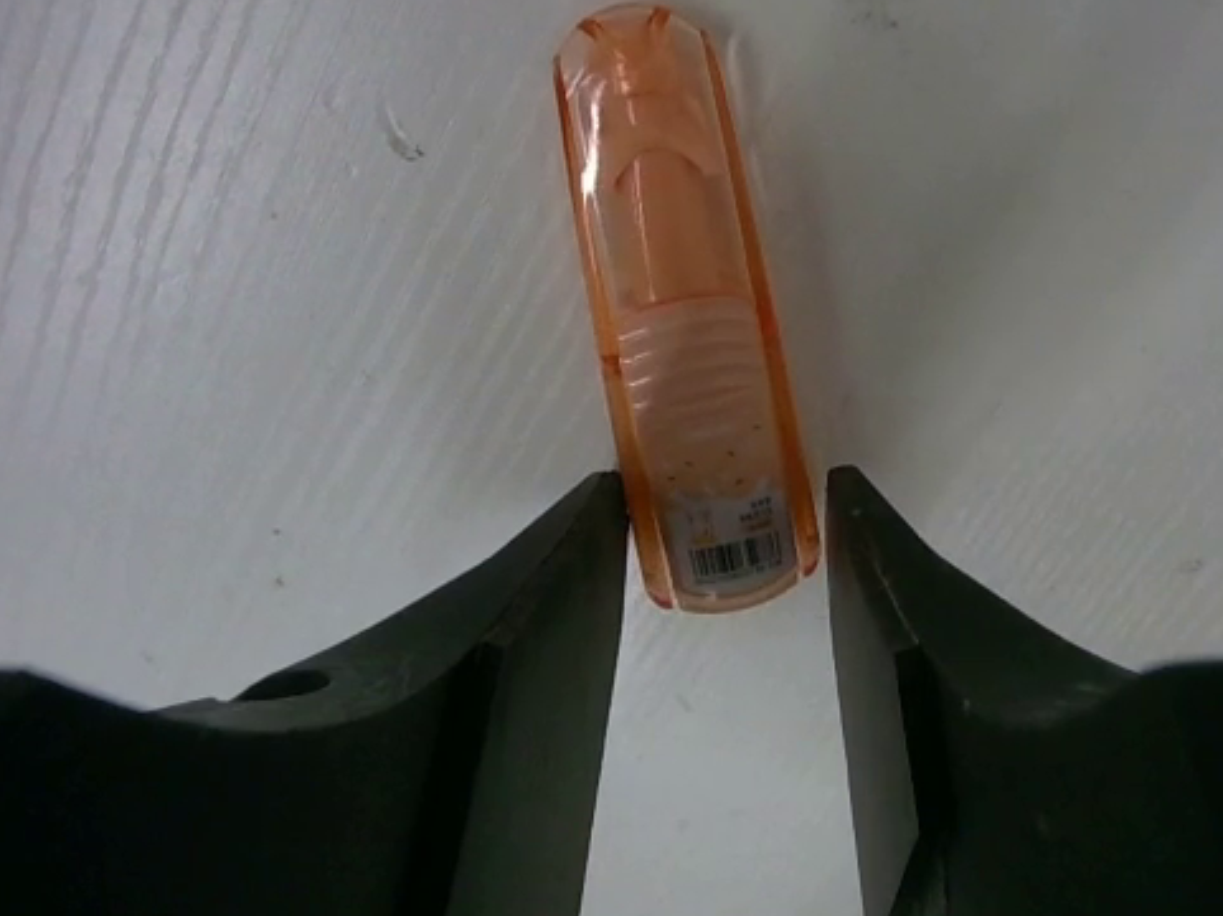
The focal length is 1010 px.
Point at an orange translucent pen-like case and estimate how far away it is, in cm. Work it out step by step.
Position in the image: (686, 323)
Edge pixels: (621, 9), (741, 608)
Apparent size = √((741 − 621)² + (608 − 9)²) = 611 px
Real size ≈ 8.2 cm
Depth = focal length × real size / apparent size = 1010 × 8.2 / 611 = 13.6 cm
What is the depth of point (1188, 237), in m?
0.145
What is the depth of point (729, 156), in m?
0.131
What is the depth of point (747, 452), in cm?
13.5
